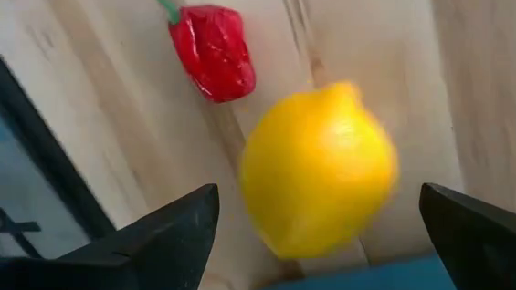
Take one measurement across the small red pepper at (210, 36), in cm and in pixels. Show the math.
Physical size ≈ 2.6 cm
Opposite edges: (176, 51), (242, 23)
Size in the image = √((242 - 176)² + (51 - 23)²) = 72 px
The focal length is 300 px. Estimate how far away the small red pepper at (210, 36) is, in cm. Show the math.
Distance from the camera = focal length × physical size / size in the image = 300 × 2.6 / 72 = 10.8 cm
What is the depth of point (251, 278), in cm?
16.8
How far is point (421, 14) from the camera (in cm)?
10.8
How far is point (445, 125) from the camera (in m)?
0.12
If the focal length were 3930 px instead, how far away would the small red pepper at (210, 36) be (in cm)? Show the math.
Distance from the camera = focal length × physical size / size in the image = 3930 × 2.6 / 72 = 141.9 cm
